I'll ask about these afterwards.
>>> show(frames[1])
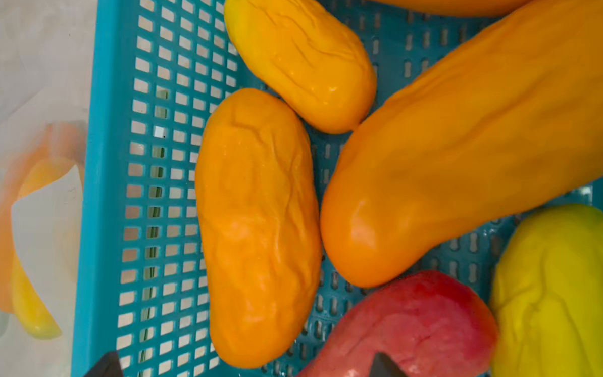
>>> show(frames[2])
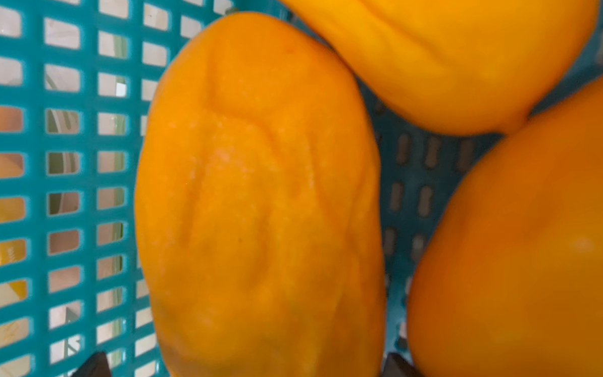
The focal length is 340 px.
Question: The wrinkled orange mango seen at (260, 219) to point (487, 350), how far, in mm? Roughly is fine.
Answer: 50

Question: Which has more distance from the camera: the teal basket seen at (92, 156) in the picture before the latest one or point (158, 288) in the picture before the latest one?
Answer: point (158, 288) in the picture before the latest one

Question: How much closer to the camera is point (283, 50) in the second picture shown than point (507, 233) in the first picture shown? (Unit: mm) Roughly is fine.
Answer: 116

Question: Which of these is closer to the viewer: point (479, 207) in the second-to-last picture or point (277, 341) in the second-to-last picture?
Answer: point (479, 207) in the second-to-last picture

